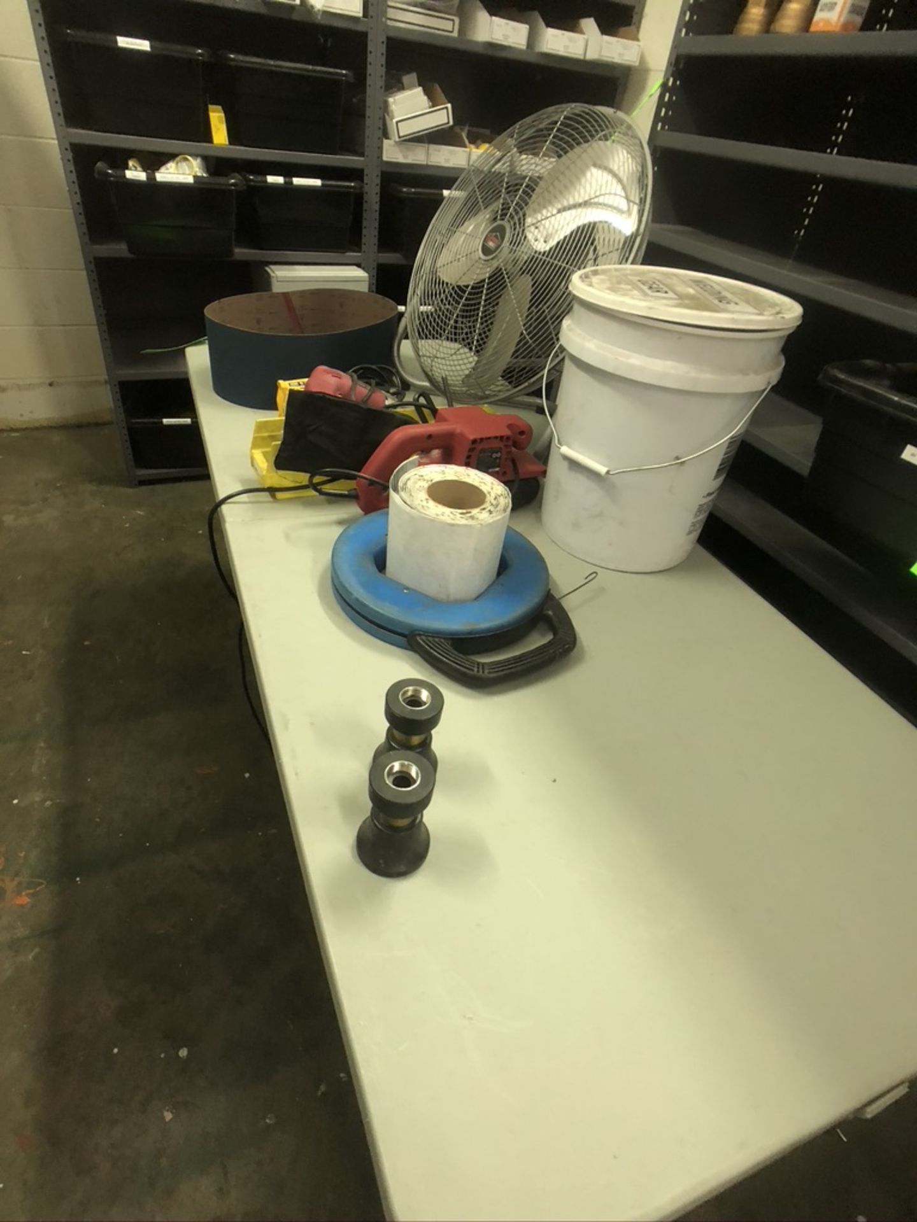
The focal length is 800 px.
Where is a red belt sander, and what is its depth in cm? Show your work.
Location: (440, 442)
Opposite edges: (308, 387), (546, 468)
Span in pixels = √((546 − 308)² + (468 − 387)²) = 251 px
Physical span ≈ 35.6 cm
Depth = focal length × physical span ÷ span in pixels = 800 × 35.6 ÷ 251 = 113.5 cm
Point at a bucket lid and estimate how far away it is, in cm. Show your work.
Location: (685, 298)
Opposite edges: (570, 281), (800, 316)
Span in pixels = √((800 − 570)² + (316 − 281)²) = 233 px
Physical span ≈ 28.7 cm
Depth = focal length × physical span ÷ span in pixels = 800 × 28.7 ÷ 233 = 98.5 cm
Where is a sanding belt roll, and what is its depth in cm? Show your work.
Location: (292, 337)
Opposite edges: (212, 354), (397, 316)
Span in pixels = √((397 − 212)² + (354 − 316)²) = 189 px
Physical span ≈ 33.5 cm
Depth = focal length × physical span ÷ span in pixels = 800 × 33.5 ÷ 189 = 141.8 cm
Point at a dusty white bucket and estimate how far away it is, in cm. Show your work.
Location: (654, 408)
Opposite edges: (593, 562), (705, 276)
Span in pixels = √((705 − 593)² + (562 − 276)²) = 307 px
Physical span ≈ 38.9 cm
Depth = focal length × physical span ÷ span in pixels = 800 × 38.9 ÷ 307 = 101.4 cm
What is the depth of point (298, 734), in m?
0.837
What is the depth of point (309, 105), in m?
1.968
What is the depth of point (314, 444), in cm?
114.8
